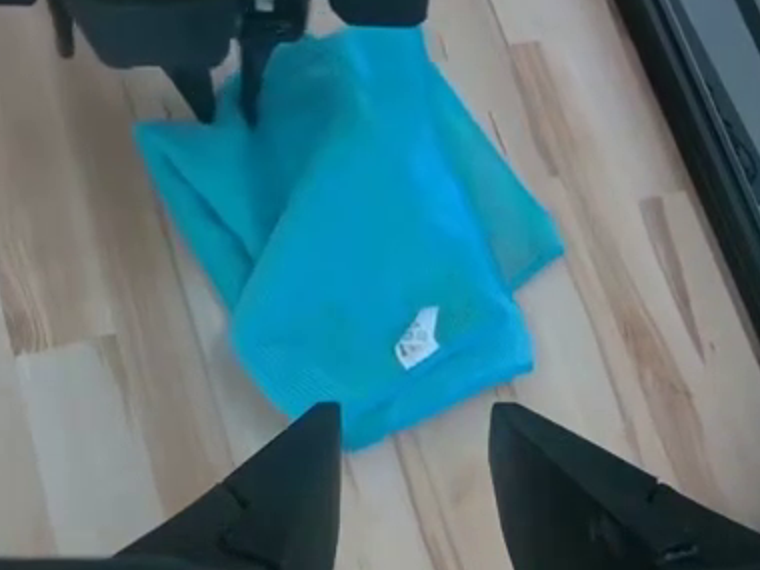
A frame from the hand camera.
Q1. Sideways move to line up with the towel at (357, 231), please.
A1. left by 1.0 cm

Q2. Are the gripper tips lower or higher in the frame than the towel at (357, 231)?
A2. lower

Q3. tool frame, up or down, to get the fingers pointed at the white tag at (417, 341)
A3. down

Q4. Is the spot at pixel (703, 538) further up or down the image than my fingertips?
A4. down

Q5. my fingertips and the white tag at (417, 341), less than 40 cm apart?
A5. yes

